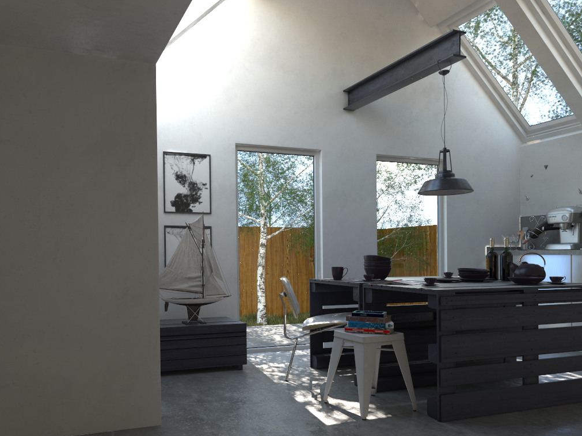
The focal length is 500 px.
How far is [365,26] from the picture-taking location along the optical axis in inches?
232

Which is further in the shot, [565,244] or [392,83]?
[565,244]

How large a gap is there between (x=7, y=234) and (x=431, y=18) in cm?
536

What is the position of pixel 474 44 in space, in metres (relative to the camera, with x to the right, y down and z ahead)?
(2.12, -2.00, 6.36)

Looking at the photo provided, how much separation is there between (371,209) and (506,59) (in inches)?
92.7

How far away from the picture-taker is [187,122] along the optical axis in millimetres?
4878

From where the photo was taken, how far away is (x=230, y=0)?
5176mm

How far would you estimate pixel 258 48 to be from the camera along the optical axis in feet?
17.3

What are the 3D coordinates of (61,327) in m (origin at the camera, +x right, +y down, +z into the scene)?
(-1.26, 0.59, 2.60)

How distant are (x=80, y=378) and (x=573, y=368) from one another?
3198 mm

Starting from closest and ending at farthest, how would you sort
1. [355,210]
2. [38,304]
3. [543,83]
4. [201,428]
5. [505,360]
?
[38,304] → [201,428] → [505,360] → [355,210] → [543,83]

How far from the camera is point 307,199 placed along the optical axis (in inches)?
217

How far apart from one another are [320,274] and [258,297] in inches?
29.3

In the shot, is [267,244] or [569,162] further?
[569,162]

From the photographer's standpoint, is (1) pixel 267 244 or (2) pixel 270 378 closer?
(2) pixel 270 378

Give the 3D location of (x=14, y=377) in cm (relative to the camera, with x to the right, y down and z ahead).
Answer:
(-148, 84, 247)

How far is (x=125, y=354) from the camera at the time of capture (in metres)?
2.75

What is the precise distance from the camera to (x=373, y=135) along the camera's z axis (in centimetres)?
585

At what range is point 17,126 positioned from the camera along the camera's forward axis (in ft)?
8.49

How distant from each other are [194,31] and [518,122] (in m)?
4.17

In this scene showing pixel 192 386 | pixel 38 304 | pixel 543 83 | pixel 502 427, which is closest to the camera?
pixel 38 304

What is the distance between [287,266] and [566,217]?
3035 mm

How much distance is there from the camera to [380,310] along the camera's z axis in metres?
3.84
